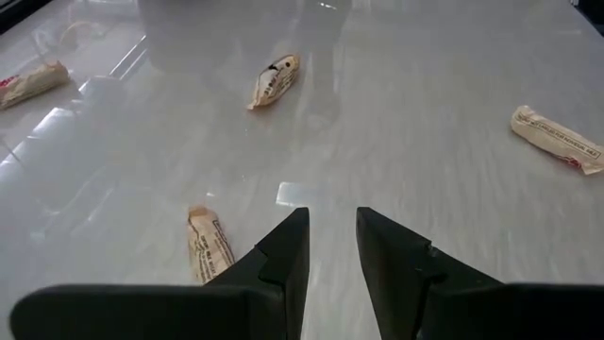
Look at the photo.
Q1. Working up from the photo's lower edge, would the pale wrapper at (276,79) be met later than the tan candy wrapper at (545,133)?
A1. Yes

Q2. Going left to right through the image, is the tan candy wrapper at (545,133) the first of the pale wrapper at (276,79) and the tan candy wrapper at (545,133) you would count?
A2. No

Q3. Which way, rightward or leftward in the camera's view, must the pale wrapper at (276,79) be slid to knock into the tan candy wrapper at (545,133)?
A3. Rightward

